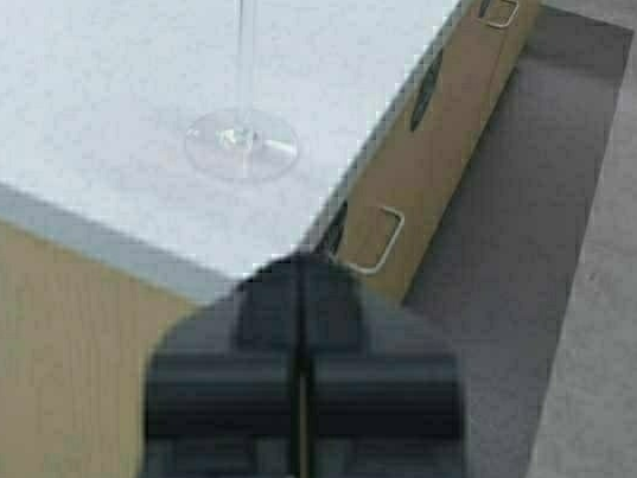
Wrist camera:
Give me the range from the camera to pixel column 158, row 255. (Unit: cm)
43 centimetres

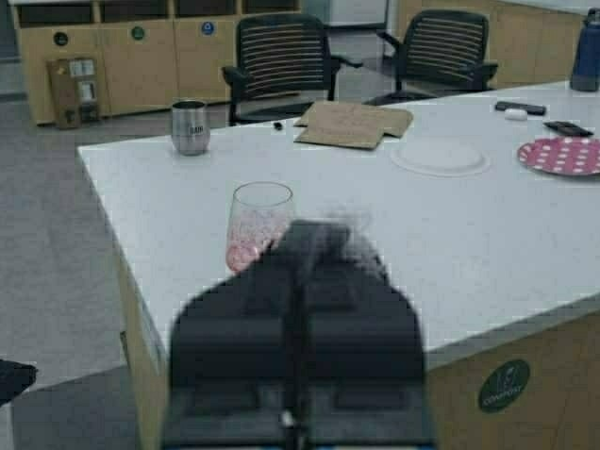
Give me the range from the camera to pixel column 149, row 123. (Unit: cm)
428 centimetres

